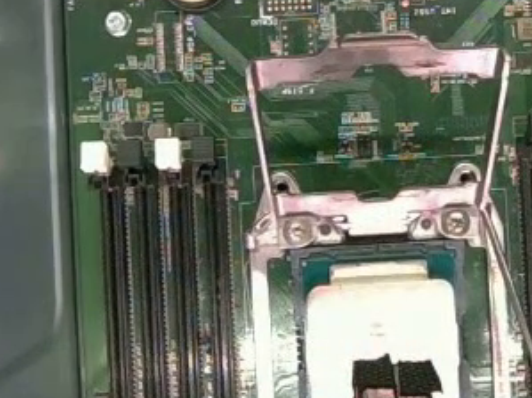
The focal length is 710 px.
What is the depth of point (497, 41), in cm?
21.3
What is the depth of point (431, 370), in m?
0.15
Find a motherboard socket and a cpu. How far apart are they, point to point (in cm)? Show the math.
Motherboard socket: at (278, 352), depth ~ 21.0 cm
Cpu: at (376, 317), depth ~ 20.5 cm
Offset in the image plane ~ 3.2 cm
Depth offset = 21.0 - 20.5 = 0.5 cm
Distance = sqrt(offset in the image plane**2 + depth offset**2) = sqrt(3.2**2 + 0.5**2) = 3.2 cm
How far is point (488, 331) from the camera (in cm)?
21.2
